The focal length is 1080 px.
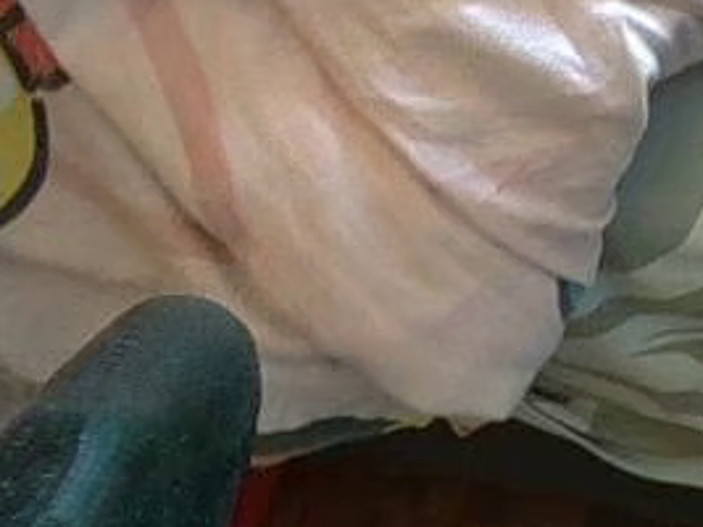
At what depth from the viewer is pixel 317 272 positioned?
10.42 inches

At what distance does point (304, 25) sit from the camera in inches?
9.92

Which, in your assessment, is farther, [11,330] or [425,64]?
[11,330]

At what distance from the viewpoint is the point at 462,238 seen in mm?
258

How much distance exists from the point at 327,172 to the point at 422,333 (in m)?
0.046

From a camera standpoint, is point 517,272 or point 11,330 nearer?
point 517,272

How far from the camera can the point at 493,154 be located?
0.250 metres

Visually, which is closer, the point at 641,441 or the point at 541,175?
the point at 541,175

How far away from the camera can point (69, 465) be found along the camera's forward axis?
0.233 feet

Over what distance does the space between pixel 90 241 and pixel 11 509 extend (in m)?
0.228

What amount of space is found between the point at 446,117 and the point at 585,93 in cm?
3.3

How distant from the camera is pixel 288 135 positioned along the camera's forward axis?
0.258 meters

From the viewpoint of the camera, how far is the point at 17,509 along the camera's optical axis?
2.65 inches

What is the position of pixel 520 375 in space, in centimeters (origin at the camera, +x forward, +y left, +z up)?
(28.4, -4.5, -3.0)

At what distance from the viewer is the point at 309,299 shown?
26.8 centimetres

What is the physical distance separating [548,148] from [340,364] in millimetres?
78

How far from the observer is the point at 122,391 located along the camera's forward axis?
0.081 metres

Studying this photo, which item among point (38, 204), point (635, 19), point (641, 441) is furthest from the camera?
point (641, 441)

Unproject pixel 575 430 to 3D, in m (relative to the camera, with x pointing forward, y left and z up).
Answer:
(0.427, -0.091, -0.069)

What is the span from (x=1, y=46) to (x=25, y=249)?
52mm

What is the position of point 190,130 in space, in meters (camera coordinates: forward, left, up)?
(0.265, 0.038, 0.031)

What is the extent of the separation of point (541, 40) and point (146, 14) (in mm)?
92

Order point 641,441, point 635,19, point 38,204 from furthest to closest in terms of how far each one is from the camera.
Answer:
1. point 641,441
2. point 38,204
3. point 635,19
